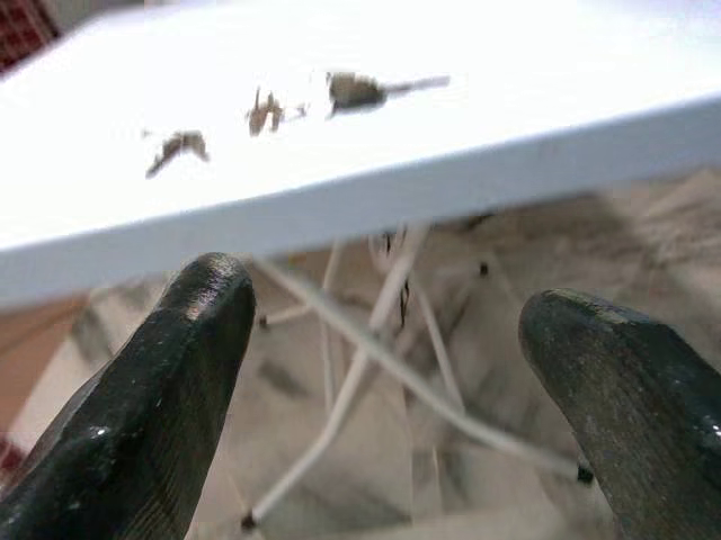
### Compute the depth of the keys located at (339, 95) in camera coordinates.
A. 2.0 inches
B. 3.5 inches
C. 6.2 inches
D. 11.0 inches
D.

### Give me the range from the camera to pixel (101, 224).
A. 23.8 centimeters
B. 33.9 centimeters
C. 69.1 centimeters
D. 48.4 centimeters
A.

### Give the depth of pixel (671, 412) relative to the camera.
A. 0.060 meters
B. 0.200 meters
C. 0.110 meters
A.

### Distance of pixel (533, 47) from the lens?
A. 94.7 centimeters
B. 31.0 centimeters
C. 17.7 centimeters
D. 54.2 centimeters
B.

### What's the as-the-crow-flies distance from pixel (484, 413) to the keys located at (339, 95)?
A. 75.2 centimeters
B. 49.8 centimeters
A.

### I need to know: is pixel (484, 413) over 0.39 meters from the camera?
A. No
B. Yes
B.

